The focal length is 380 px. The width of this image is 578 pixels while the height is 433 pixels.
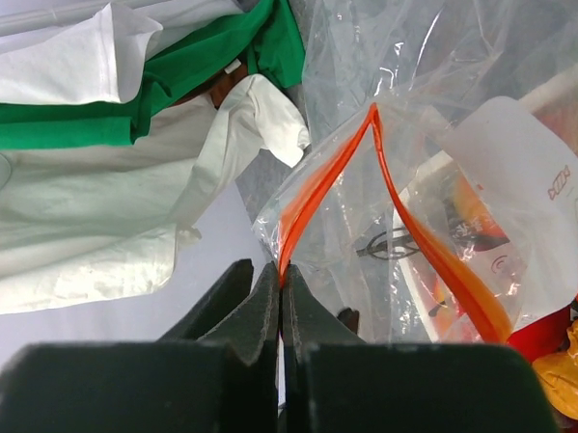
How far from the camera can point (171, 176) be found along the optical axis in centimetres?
52.6

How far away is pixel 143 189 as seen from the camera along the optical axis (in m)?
0.512

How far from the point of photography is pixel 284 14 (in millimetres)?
473

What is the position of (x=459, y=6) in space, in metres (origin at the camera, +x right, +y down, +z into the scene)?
(0.124, -0.153, 0.271)

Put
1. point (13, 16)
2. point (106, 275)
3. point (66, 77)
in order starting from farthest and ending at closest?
point (13, 16), point (106, 275), point (66, 77)

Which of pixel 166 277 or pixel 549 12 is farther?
pixel 166 277

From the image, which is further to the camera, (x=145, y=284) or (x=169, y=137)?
(x=169, y=137)

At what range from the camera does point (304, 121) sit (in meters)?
0.527

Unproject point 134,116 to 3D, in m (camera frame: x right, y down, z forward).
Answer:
(-0.148, -0.096, 0.360)

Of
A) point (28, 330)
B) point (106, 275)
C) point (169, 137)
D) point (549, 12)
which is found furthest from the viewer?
point (28, 330)

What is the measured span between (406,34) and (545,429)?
1.126 feet

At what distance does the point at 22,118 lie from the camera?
0.331 m

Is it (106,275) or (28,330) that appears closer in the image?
(106,275)

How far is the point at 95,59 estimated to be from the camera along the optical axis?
1.088ft

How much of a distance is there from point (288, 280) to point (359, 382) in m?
0.087

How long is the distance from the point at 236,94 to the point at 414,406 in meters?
0.546

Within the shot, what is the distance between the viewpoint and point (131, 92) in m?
0.346

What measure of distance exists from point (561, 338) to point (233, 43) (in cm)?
44.7

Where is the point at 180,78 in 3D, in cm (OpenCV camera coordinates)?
(-12.8, -16.3, 44.4)

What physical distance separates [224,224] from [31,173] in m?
0.450

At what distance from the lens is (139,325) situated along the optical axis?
831 millimetres

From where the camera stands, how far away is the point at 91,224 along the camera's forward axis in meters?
0.470

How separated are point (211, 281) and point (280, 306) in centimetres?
81.9
